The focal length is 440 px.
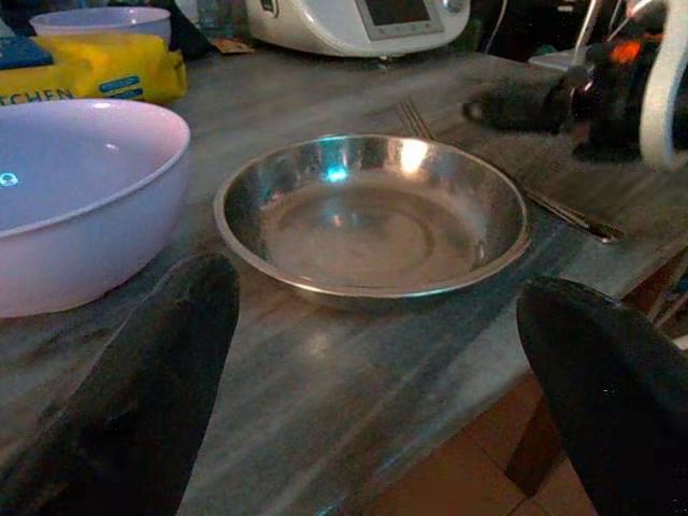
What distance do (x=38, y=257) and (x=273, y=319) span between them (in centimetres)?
9.0

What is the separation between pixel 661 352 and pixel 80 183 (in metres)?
0.25

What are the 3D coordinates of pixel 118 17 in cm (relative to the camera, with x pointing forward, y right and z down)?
(49.4, -26.0, -27.3)

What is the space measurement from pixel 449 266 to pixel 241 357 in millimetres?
110

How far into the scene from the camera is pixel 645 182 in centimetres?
30.1

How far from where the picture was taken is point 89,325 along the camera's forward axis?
189 millimetres

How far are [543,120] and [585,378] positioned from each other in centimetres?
19.1

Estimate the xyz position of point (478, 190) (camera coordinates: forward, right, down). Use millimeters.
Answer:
(248, 74, -38)

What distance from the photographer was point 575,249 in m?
0.24

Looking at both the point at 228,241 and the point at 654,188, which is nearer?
the point at 228,241

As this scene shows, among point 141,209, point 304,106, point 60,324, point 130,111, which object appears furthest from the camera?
point 304,106

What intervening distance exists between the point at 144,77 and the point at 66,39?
0.08 m

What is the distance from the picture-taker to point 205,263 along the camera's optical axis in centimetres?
8.9

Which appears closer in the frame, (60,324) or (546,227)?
(60,324)

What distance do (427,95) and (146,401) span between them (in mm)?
444

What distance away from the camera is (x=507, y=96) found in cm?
24.4

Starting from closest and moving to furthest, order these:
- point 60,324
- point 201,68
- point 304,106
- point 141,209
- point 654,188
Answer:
point 141,209 → point 60,324 → point 654,188 → point 304,106 → point 201,68

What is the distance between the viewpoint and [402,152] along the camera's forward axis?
10.75 inches

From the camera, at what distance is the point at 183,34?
0.54 metres

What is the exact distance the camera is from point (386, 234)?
241 mm

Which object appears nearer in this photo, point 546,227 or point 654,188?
point 546,227

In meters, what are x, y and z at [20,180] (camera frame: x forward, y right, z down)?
(0.216, -0.162, -0.038)

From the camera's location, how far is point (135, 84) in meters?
0.35
